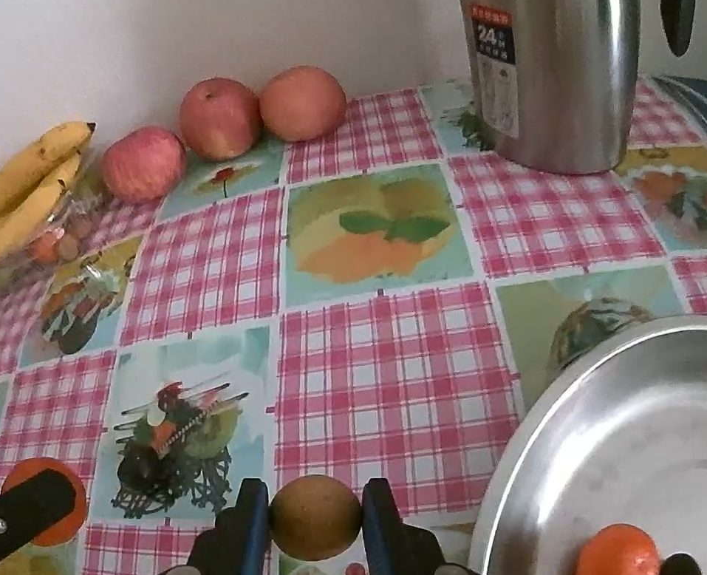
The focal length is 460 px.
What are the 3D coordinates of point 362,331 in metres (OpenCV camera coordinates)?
(0.005, 0.024, 0.247)

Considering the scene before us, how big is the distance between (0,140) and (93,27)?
0.179 meters

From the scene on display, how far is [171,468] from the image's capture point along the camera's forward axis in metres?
0.219

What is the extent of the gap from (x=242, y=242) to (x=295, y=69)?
0.553 feet

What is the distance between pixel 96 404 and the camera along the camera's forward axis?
0.259 metres

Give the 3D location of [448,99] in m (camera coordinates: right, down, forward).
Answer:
(0.088, -0.175, 0.385)

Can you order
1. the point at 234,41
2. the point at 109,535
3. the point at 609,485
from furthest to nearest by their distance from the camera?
the point at 234,41 → the point at 109,535 → the point at 609,485

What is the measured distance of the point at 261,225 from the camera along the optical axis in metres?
0.318

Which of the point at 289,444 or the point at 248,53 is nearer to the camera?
the point at 289,444

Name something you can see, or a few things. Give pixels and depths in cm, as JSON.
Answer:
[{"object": "brown fruit", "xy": [315, 516], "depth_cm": 10.6}]

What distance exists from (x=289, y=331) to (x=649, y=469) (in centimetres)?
20.7

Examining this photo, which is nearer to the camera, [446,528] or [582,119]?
[446,528]

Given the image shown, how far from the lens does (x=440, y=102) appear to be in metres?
0.385

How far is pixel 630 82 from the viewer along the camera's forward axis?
248mm

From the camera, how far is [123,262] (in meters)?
0.340

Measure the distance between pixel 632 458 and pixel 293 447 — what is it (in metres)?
0.167

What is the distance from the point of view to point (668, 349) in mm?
173

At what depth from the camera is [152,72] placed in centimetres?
37.5
